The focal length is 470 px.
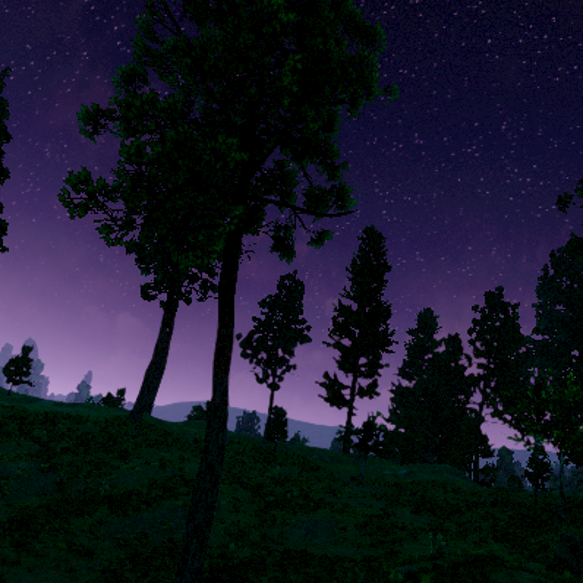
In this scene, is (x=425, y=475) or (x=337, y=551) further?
(x=425, y=475)

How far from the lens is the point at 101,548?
16597mm

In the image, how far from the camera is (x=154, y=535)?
58.9 feet

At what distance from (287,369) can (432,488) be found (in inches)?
1110

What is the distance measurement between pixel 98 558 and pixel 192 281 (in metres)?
40.0

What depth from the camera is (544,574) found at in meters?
11.1

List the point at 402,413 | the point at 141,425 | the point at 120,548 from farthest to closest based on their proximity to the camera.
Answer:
the point at 402,413
the point at 141,425
the point at 120,548

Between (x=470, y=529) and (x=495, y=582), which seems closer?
(x=495, y=582)

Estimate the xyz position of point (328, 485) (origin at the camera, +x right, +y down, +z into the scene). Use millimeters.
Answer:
(2133, 10741, 25091)

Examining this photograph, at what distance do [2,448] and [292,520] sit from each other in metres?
16.4

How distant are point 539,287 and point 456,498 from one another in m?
55.9

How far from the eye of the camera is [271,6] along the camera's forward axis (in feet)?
40.0

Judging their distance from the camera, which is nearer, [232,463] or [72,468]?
[72,468]

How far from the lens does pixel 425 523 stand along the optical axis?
22.4m

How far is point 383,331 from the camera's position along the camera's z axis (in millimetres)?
47037

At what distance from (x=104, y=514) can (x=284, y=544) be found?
720cm

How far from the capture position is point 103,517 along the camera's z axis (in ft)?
59.6

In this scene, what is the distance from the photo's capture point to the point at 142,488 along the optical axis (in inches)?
875

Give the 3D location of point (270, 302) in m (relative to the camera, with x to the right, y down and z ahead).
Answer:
(-2.52, 1.53, 61.00)

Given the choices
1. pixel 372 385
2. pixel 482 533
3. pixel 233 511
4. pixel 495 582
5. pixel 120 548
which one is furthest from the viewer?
pixel 372 385

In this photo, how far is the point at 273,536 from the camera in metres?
18.5

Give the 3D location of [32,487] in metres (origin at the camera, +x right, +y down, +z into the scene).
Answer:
(-10.89, 8.33, 20.02)

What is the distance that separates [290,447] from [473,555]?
31.1m
